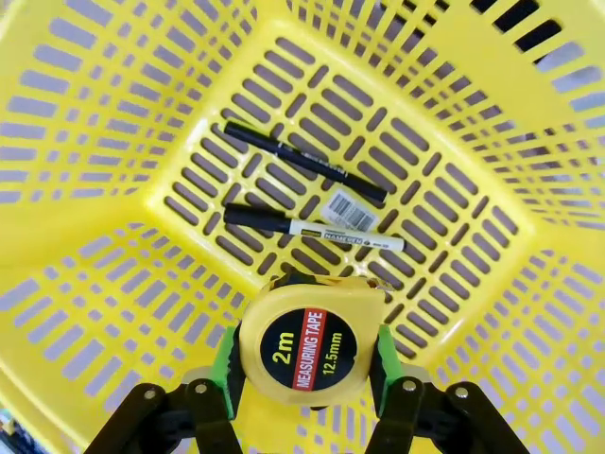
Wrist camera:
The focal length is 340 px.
### Of the small barcode sticker and the round yellow tape measure, which lies nearer to the camera?
A: the round yellow tape measure
B: the small barcode sticker
A

### Width across the round yellow tape measure, please.
A: 41.1 cm
B: 5.4 cm
C: 20.9 cm
D: 10.6 cm
B

### What distance is the black marker from the camera at?
A: 14.1 cm
B: 41.2 cm
C: 24.1 cm
D: 70.3 cm
C

